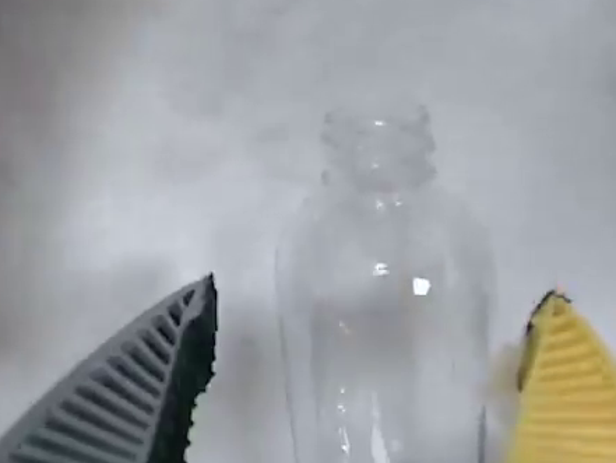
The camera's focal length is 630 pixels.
Find the distance between pixel (477, 202) and the camera.
Answer: 142 millimetres
Can you tell if pixel (592, 101) is closer to the camera than pixel (268, 439)? Answer yes or no.
Answer: yes
depth from camera for pixel (222, 126)
Answer: 128 millimetres
